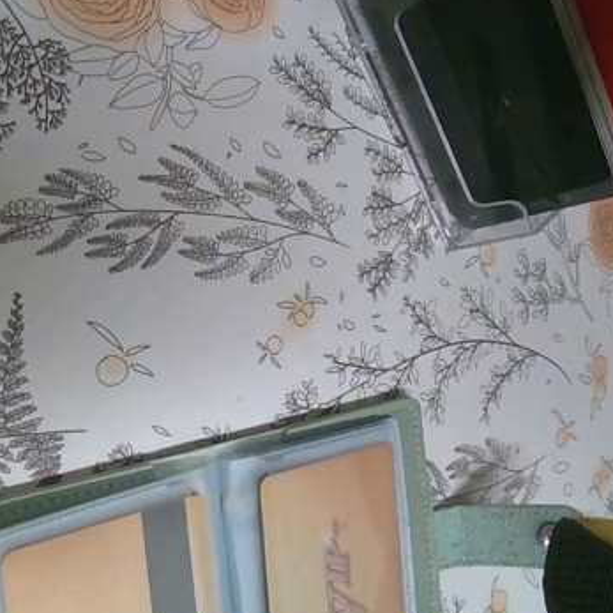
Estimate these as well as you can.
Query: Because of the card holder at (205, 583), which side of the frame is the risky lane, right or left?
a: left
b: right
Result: a
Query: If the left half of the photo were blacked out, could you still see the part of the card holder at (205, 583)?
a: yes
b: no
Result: b
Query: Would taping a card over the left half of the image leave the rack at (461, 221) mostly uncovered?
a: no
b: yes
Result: b
